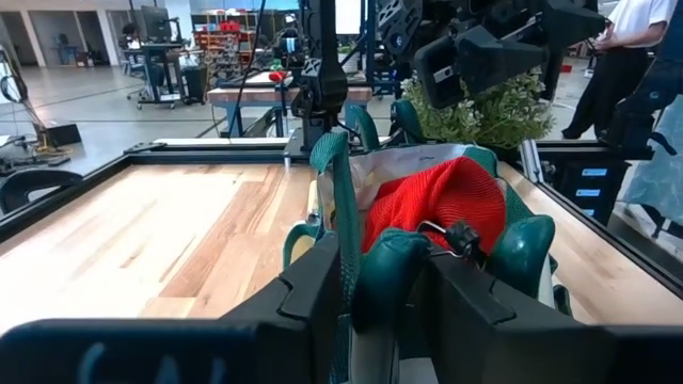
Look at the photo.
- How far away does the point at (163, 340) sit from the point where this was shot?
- 3.4 cm.
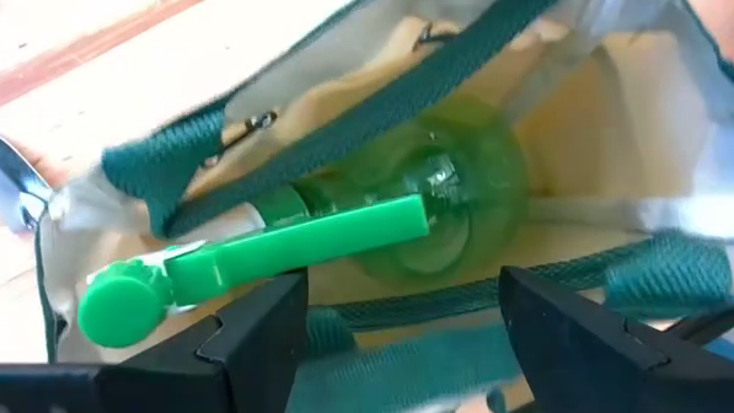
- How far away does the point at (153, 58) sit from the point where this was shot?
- 23.3 cm.
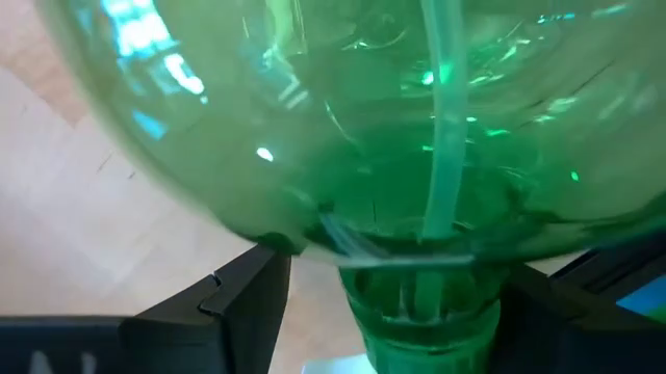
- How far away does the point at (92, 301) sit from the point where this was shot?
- 12.3 cm.
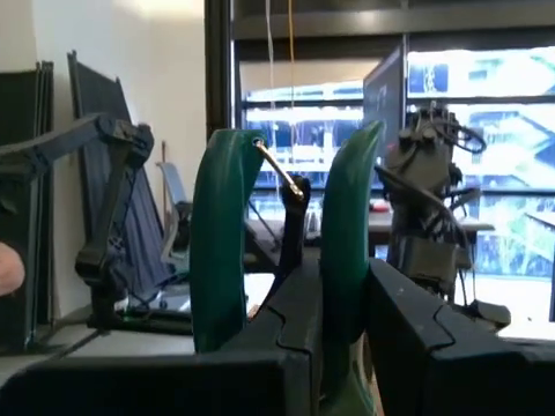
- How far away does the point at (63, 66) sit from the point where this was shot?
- 255.8 cm.
